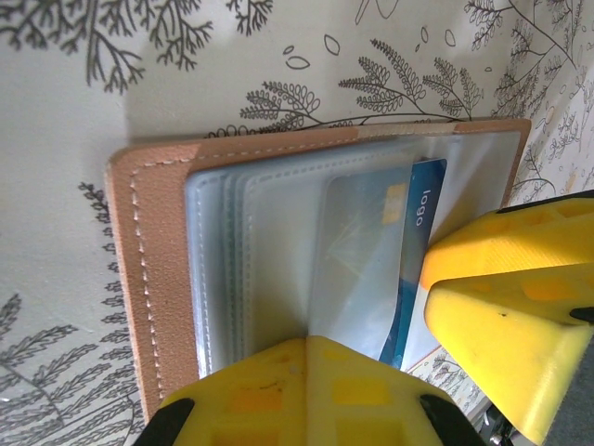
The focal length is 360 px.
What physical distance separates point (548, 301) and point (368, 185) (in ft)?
0.164

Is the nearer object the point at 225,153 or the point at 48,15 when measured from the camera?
the point at 48,15

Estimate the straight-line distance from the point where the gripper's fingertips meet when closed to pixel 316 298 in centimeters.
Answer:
1.5

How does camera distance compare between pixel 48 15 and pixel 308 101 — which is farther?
pixel 308 101

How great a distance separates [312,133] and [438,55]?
53 millimetres

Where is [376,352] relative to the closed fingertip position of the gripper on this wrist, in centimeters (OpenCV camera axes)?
(2.5, 1.0, 3.2)

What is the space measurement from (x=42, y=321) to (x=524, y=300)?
102mm

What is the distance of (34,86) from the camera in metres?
0.051

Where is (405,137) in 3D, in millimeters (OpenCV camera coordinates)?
(30, -25, 103)

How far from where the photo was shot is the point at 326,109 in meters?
0.086

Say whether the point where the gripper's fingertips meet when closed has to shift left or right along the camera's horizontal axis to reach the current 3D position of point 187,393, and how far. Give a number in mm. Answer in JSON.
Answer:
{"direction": "left", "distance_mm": 23}

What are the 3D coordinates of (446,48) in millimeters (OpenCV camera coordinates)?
(44, -52, 107)

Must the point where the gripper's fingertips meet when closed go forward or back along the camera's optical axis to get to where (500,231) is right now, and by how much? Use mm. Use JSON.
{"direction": "forward", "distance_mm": 27}

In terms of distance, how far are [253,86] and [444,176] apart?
2.99 inches

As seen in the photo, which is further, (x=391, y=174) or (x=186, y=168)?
(x=391, y=174)

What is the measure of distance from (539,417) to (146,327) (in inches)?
3.58

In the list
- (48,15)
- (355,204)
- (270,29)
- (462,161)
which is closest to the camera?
(48,15)

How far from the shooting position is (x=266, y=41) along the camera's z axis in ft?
0.231

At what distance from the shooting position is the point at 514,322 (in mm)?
84

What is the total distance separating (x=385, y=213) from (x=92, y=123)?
0.244 ft

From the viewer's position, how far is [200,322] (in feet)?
0.254

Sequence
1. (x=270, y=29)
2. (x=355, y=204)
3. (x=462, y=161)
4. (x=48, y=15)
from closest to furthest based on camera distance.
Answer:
(x=48, y=15)
(x=270, y=29)
(x=355, y=204)
(x=462, y=161)

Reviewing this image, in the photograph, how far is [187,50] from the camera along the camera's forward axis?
6.2cm

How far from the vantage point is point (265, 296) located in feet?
0.271

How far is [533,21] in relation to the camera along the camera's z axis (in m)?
0.134

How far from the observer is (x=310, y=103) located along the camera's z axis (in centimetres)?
8.3

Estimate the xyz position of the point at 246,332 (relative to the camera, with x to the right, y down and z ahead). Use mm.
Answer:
(-12, 25, 83)
